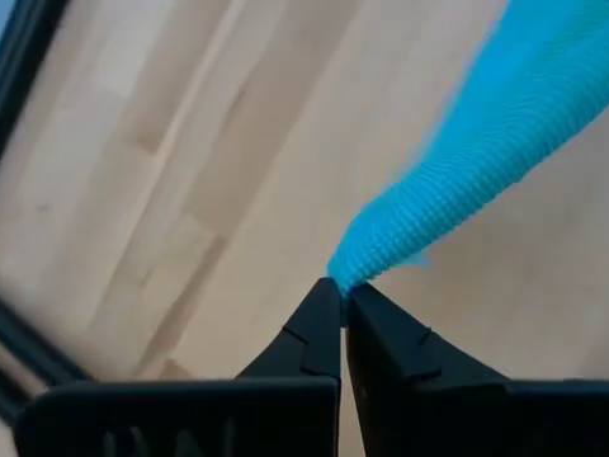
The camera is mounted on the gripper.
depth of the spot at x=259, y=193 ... 30 cm
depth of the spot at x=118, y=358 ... 33 cm
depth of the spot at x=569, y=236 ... 25 cm
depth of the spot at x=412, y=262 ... 27 cm
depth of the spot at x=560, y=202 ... 25 cm
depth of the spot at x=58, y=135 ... 36 cm
